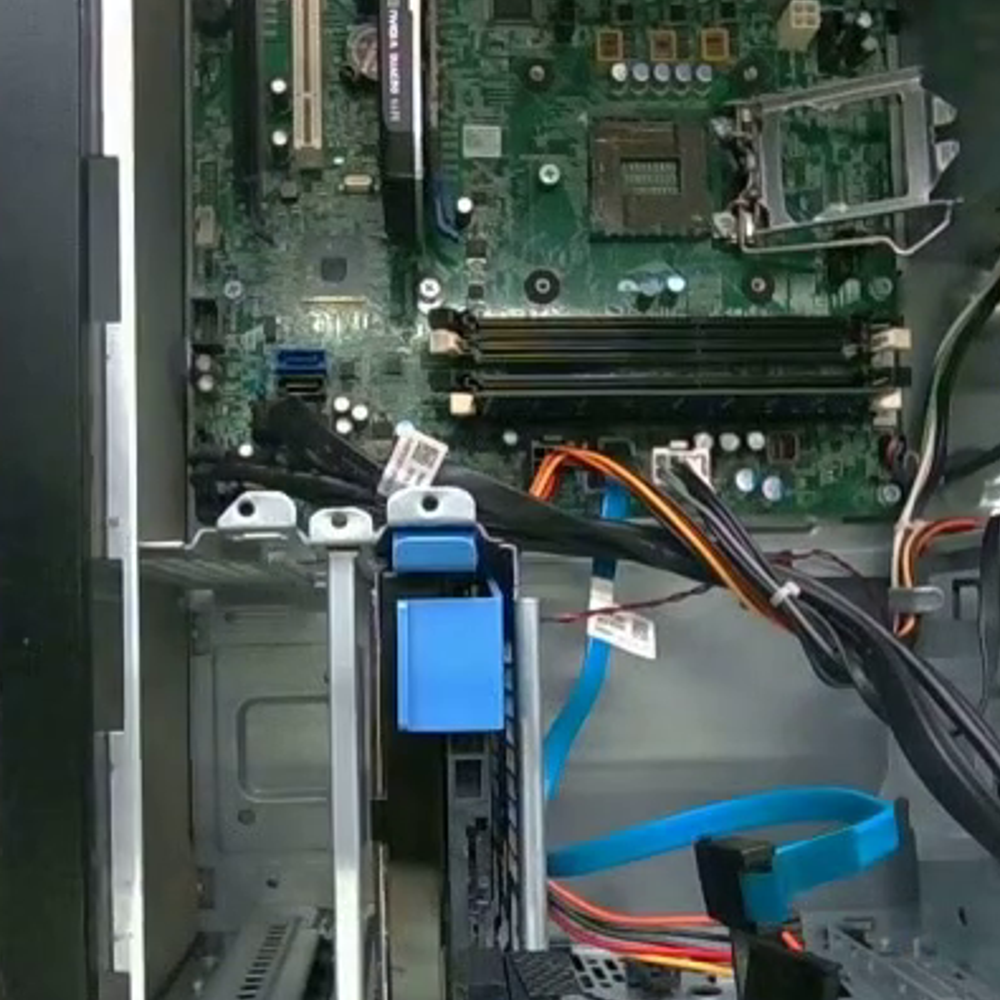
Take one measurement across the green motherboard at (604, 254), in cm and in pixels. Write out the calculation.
Real size ≈ 23.9 cm
Endpoints: (196, 254), (892, 254)
Size in pixels = 892 − 196 = 696 px
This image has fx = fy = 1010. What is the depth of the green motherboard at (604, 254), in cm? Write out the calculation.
Depth = focal length × real size ÷ size in pixels = 1010 × 23.9 ÷ 696 = 34.7 cm
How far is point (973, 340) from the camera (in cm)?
35.3
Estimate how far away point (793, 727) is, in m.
0.36
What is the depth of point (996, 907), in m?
0.30
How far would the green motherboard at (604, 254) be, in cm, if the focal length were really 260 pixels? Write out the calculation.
Depth = focal length × real size ÷ size in pixels = 260 × 23.9 ÷ 696 = 8.9 cm
